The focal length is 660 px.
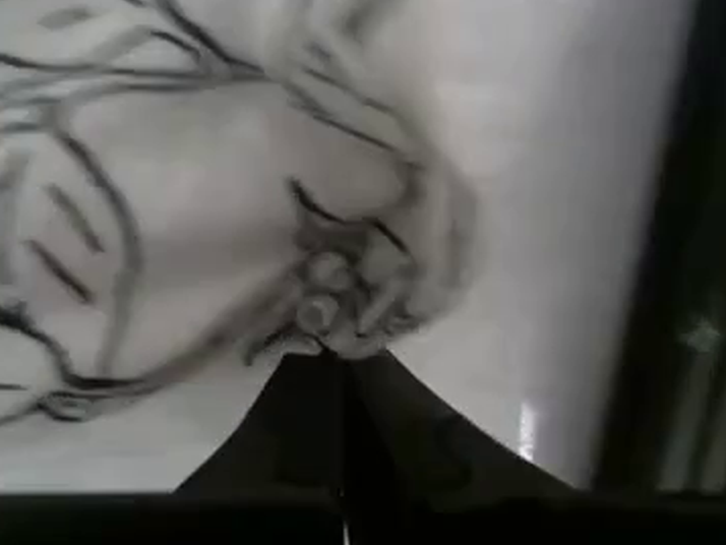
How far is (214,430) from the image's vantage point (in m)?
0.111

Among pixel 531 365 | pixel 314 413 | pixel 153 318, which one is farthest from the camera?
pixel 531 365

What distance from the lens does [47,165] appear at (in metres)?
0.088

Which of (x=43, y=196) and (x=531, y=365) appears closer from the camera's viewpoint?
(x=43, y=196)

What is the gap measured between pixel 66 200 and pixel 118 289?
1.6cm

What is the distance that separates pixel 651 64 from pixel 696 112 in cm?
1.3

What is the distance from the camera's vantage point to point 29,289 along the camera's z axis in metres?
0.091

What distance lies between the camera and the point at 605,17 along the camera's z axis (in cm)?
12.1

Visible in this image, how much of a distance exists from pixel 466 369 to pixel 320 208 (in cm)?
4.7

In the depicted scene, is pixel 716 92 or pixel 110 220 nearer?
pixel 110 220

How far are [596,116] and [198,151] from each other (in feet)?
0.246

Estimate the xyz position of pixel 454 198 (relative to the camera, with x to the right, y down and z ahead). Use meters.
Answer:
(0.016, -0.013, 0.120)

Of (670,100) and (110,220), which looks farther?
(670,100)

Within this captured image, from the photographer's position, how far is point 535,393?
144 millimetres

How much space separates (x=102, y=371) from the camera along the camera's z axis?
10.0cm

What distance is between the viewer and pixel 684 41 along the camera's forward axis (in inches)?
5.17

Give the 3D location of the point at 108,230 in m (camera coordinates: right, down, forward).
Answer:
(-0.038, -0.006, 0.094)

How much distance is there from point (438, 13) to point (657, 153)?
57mm

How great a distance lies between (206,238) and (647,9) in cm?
8.9

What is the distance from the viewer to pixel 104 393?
10.1cm

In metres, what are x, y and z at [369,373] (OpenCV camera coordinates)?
(0.000, 0.013, 0.086)

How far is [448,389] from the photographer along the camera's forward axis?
0.133 m

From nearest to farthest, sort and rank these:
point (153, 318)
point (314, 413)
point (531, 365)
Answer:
point (314, 413) → point (153, 318) → point (531, 365)
